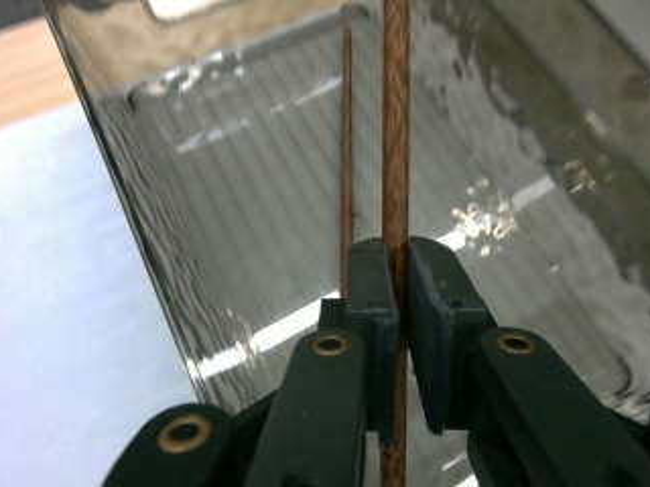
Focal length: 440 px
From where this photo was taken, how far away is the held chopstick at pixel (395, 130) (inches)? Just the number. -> 3.3
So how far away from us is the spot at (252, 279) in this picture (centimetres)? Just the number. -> 21.0
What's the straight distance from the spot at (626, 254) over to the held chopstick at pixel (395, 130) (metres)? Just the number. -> 0.125
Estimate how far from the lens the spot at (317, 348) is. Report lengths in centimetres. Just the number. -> 6.7
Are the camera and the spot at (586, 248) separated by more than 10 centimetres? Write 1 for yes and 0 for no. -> 1
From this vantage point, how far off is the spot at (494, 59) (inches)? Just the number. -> 7.1
